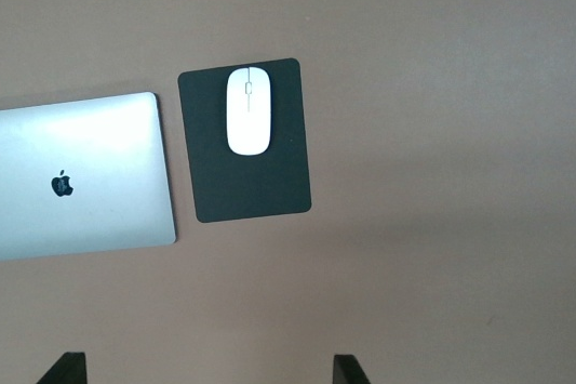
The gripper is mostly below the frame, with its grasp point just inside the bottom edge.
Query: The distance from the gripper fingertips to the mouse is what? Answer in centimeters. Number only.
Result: 43.6
